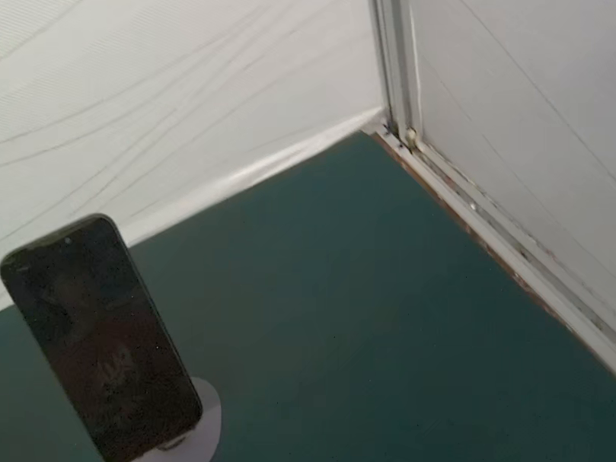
Of pixel column 402, row 95 and pixel column 573, row 157, the more remote from the camera is pixel column 402, row 95.
In this photo, of pixel column 321, row 315 and pixel column 294, row 32, the one closer to the camera is pixel column 321, row 315.
Along the camera's viewing axis, pixel column 435, row 214 is 0.481 m out.
Pixel column 113, row 302 sits 0.310 m from the camera.
The camera's distance to pixel column 290, row 62 comes out to 0.542 m.
